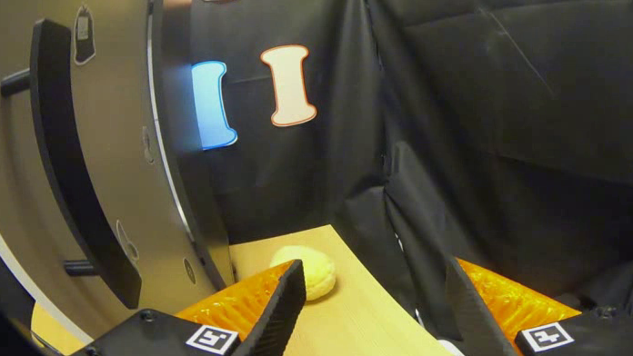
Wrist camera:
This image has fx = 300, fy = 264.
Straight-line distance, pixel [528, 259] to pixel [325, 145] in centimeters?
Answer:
approximately 79.5cm
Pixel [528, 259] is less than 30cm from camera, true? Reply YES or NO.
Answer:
NO
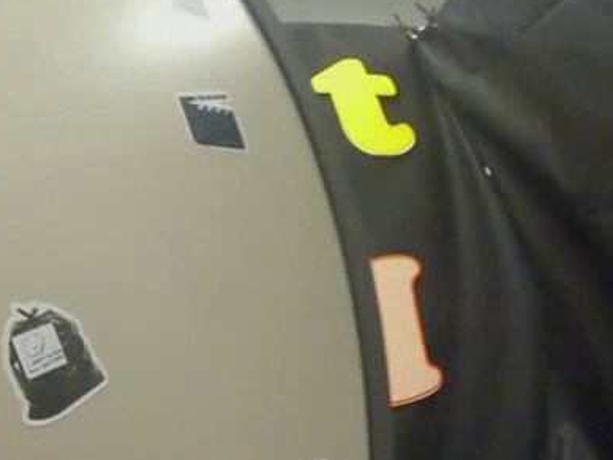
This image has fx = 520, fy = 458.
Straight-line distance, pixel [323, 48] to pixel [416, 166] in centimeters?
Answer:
approximately 34.0cm
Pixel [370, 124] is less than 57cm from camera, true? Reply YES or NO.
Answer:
NO
